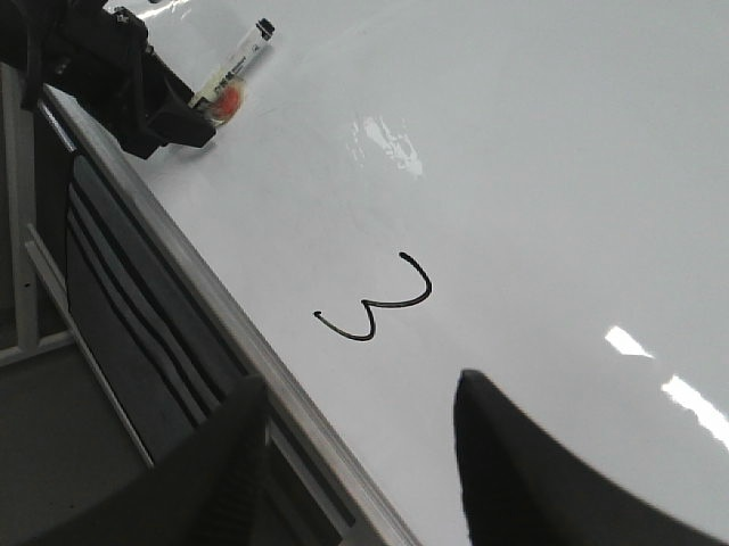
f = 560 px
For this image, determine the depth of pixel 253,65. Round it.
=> 47 centimetres
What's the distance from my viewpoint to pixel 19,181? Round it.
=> 89 centimetres
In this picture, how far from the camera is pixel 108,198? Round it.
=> 65 centimetres
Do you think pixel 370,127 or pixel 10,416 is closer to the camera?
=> pixel 370,127
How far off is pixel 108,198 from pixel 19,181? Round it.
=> 35 centimetres
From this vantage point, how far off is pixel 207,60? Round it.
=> 50 centimetres
